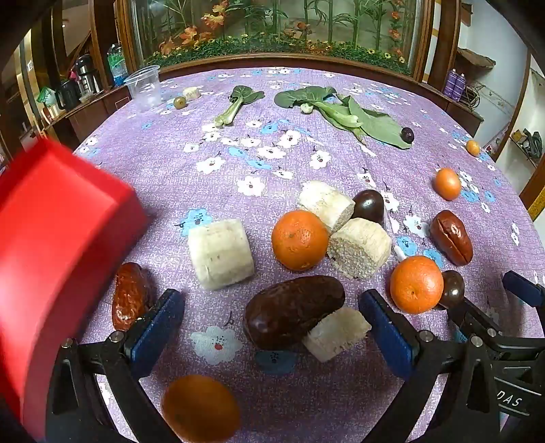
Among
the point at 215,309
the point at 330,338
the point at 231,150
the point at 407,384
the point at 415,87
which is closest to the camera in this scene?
the point at 407,384

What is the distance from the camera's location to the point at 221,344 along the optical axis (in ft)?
0.319

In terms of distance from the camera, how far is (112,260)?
0.105m

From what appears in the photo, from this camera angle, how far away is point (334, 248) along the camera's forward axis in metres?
0.116

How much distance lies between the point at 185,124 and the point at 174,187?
137 millimetres

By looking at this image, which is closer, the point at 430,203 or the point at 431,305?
the point at 431,305

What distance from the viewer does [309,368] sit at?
89 millimetres

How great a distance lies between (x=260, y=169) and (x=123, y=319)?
5.97 inches

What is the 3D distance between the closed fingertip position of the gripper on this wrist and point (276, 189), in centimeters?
7.2

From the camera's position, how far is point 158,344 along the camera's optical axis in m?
0.074

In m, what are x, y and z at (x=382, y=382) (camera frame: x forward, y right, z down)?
(0.080, 0.061, 0.084)

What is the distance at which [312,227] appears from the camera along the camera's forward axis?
0.356 ft

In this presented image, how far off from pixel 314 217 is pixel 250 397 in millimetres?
103

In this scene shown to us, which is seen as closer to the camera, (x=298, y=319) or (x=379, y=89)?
(x=298, y=319)

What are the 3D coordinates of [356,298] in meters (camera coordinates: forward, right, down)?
(0.112, 0.050, 0.040)

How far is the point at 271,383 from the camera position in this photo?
85 mm

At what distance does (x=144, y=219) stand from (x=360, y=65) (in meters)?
1.297

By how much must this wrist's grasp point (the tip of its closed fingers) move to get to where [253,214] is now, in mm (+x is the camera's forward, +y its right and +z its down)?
(18, -13, -46)

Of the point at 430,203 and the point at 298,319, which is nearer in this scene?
the point at 298,319

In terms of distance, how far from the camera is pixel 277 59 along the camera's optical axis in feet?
2.819

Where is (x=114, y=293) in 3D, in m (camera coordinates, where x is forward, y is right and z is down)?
(0.090, -0.089, 0.036)

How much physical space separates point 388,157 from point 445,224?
0.366 ft

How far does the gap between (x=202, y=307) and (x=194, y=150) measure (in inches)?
6.40

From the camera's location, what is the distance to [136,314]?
0.085 meters

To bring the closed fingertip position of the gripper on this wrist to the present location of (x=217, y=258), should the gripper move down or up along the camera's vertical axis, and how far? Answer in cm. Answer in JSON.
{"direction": "up", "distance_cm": 2.1}

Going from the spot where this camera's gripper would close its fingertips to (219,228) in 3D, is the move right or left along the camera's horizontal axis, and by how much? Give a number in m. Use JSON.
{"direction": "left", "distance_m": 0.027}

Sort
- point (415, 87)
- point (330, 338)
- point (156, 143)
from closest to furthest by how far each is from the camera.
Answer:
point (330, 338)
point (156, 143)
point (415, 87)
